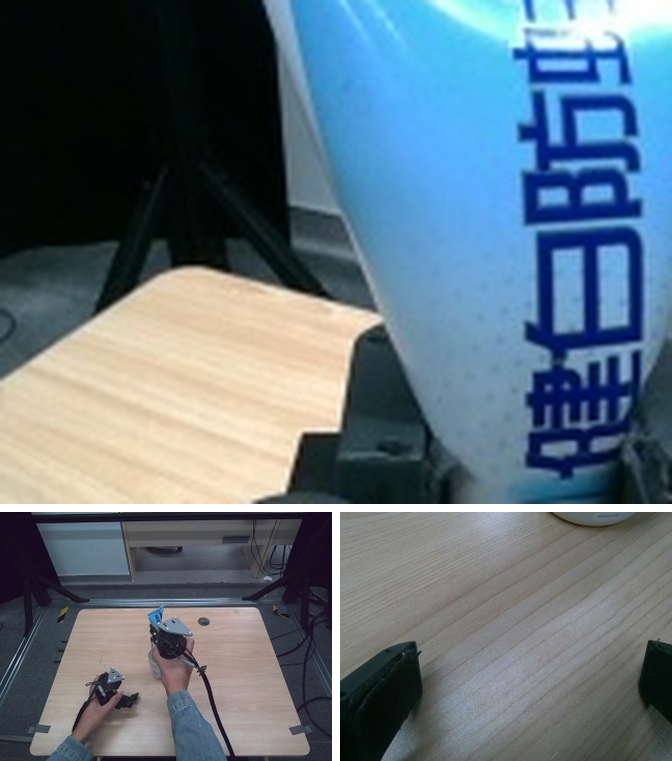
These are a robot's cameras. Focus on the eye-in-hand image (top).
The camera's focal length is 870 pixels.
What's the depth to the toothpaste tube seen at x=538, y=232? Answer in millimeters. 72 mm
I need the actual distance from the toothpaste tube seen at x=538, y=232 to the surface at x=212, y=280, not the on-screen one. Answer in millimeters. 527 mm
What is the depth value of the surface at x=466, y=307? Answer in millimeters. 75 mm
How far is the surface at x=407, y=378 from where the picture was taken? Answer in millimeters. 89 mm
How far apart are the surface at x=407, y=378 and the surface at x=466, y=307 in real space, point to point? Answer in millimeters. 17 mm
